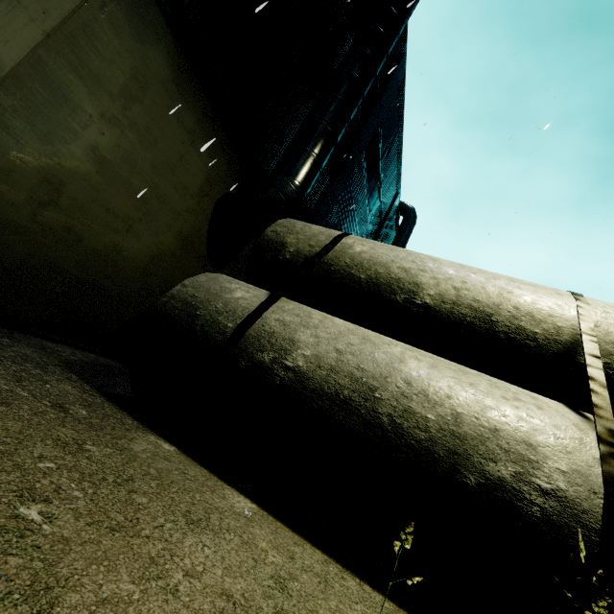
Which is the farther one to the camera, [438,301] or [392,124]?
[392,124]

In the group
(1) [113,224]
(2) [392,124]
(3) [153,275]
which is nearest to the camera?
(1) [113,224]

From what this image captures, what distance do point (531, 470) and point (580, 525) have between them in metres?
0.36

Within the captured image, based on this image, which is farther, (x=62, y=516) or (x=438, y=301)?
(x=438, y=301)

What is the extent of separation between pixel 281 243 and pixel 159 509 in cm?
373

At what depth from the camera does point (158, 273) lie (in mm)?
6008

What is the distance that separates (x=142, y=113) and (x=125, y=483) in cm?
519

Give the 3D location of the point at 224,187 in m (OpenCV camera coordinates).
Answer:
(-1.81, -2.63, 6.77)

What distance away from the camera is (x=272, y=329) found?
3.19 m

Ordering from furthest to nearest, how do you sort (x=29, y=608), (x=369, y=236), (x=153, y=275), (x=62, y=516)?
(x=369, y=236)
(x=153, y=275)
(x=62, y=516)
(x=29, y=608)

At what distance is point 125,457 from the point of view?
2182 mm

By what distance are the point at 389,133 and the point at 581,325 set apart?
1459 cm

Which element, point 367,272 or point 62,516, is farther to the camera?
point 367,272

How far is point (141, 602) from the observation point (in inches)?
45.2

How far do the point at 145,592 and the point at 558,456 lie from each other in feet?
8.73

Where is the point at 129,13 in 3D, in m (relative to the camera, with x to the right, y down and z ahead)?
(-2.41, -4.00, 4.19)

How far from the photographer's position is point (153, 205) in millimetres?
5438

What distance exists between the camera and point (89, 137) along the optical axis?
14.0 feet

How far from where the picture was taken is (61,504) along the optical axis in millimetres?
1433

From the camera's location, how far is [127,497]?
5.69ft

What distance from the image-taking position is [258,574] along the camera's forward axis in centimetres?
165

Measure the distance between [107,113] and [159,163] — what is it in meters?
1.00

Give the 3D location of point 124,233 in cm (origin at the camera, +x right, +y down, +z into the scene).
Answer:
(-306, -123, 514)
